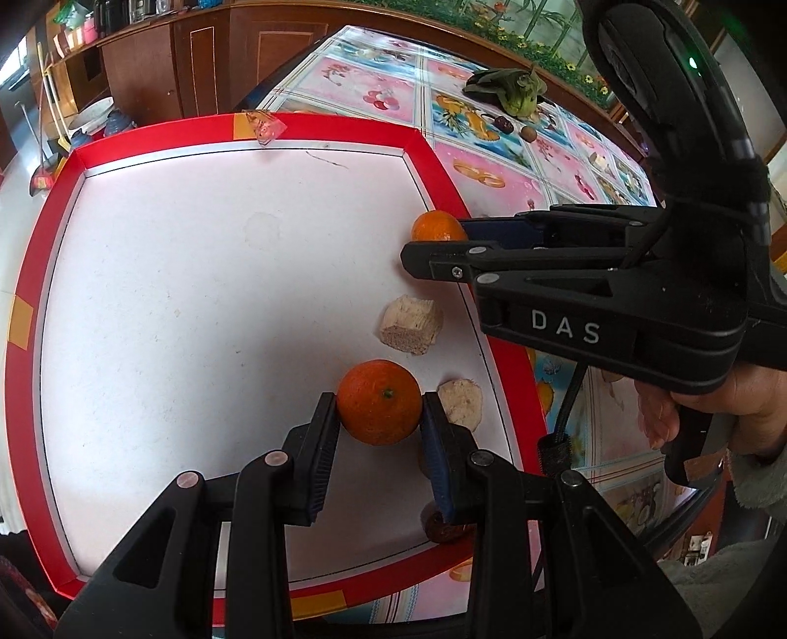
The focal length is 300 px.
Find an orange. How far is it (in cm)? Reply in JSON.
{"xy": [378, 395], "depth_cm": 10.3}
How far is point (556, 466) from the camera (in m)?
0.123
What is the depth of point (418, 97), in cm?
28.5
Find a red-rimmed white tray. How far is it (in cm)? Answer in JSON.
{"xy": [206, 280], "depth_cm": 13.1}
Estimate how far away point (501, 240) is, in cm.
14.3
